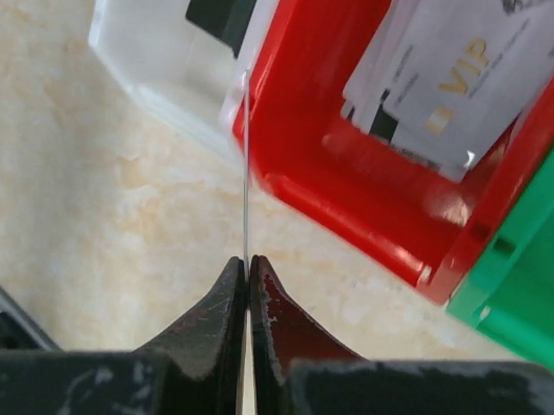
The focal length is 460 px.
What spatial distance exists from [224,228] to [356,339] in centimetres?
12.1

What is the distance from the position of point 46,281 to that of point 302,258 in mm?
330

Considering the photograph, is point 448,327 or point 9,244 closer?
point 448,327

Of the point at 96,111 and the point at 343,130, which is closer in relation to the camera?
the point at 343,130

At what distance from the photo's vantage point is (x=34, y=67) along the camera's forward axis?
0.434 metres

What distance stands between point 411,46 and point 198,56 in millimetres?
151

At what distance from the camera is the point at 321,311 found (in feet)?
0.994

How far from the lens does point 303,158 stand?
0.250 metres

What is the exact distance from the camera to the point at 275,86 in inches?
8.17

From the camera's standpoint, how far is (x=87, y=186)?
41.9 centimetres

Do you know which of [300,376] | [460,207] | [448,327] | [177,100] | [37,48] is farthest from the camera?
[37,48]

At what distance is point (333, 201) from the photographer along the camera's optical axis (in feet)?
0.773

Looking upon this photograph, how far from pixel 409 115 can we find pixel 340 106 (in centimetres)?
4.8

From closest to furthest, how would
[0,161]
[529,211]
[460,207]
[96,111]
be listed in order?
[529,211] < [460,207] < [96,111] < [0,161]

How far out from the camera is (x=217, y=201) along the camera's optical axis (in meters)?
0.335

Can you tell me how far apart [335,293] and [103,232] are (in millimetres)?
236

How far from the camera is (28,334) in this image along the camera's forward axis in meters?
0.524

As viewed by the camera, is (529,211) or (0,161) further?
(0,161)

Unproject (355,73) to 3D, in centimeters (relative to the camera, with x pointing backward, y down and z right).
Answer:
(-24.9, -7.4, 4.3)

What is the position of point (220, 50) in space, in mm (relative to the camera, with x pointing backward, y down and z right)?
(-301, -105, -38)

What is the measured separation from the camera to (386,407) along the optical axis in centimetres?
3.2

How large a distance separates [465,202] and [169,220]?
226 mm

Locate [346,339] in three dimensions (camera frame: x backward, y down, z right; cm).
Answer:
(-29.6, 8.6, 4.5)
